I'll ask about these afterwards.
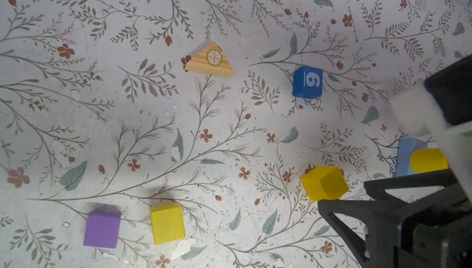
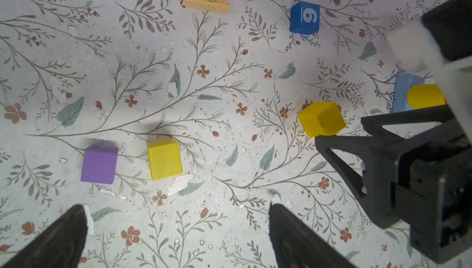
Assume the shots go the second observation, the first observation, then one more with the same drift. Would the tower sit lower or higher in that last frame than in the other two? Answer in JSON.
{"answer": "lower"}
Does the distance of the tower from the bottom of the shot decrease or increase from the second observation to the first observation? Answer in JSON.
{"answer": "decrease"}
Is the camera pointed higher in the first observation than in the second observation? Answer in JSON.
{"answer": "yes"}
